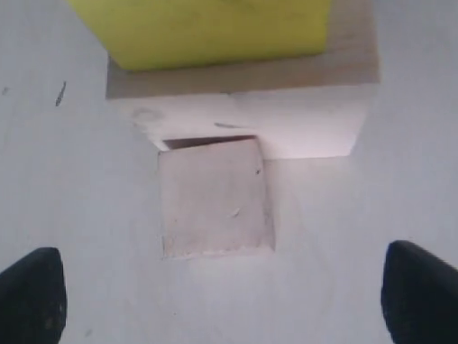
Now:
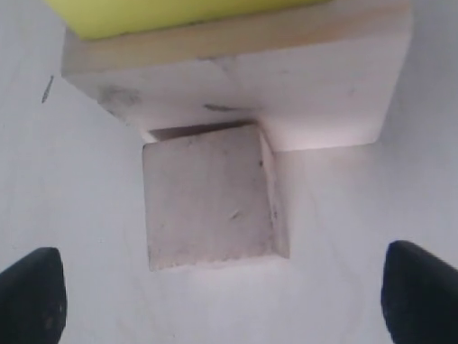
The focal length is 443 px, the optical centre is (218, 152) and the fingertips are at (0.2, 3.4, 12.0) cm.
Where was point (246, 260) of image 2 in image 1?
[242, 251]
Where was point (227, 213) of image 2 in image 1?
[229, 212]
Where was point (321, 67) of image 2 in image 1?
[311, 101]
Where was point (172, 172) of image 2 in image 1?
[184, 176]
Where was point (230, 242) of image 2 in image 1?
[232, 236]
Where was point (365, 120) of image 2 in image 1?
[341, 138]
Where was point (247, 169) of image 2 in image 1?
[247, 176]
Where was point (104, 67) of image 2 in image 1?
[141, 93]
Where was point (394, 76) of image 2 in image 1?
[366, 109]
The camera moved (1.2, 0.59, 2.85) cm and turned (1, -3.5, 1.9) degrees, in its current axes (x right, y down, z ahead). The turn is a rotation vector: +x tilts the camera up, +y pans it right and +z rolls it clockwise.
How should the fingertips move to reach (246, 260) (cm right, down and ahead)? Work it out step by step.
Match in image 1: (242, 251)
Lens distortion: small
Corrected for the turn = (242, 251) rotated by (-1, 3.5, -1.9) degrees = (273, 258)
Disparity in x = 273 − 246 = 27 px
Pixels from centre = 273 − 218 = 55 px
Depth = (focal length × move right − pixels from centre × move ahead) / disparity = (443 × 1.2 − 55 × 2.85) / 27 = (531.6 − 156.75) / 27 = 374.85 / 27 = 13.9 cm
Right of the camera = (x − centre x) × depth / focal length = (246 − 218) × 13.9 / 443 = 0.9 cm
Down from the camera = (y − centre y) × depth / focal length = (260 − 152) × 13.9 / 443 = 3.4 cm
From the fingertips = (right, down, depth) − fingertips = (0.9, 3.4, 13.9) − (0.2, 3.4, 12.0) = (0.7, 0.0, 1.9) cm
Between the fingers? no
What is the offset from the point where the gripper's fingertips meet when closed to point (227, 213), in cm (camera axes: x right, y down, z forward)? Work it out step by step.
Match in image 1: (229, 212)
Lens distortion: small
Corrected for the turn = (229, 212) rotated by (-1, 3.5, -1.9) degrees = (258, 219)
Disparity in x = 258 − 227 = 31 px
Pixels from centre = 258 − 218 = 40 px
Depth = (focal length × move right − pixels from centre × move ahead) / disparity = (443 × 1.2 − 40 × 2.85) / 31 = (531.6 − 114) / 31 = 417.6 / 31 = 13.5 cm
Right of the camera = (x − centre x) × depth / focal length = (227 − 218) × 13.5 / 443 = 0.3 cm
Down from the camera = (y − centre y) × depth / focal length = (213 − 152) × 13.5 / 443 = 1.9 cm
From the fingertips = (right, down, depth) − fingertips = (0.3, 1.9, 13.5) − (0.2, 3.4, 12.0) = (0.1, -1.5, 1.5) cm
Between the fingers? no
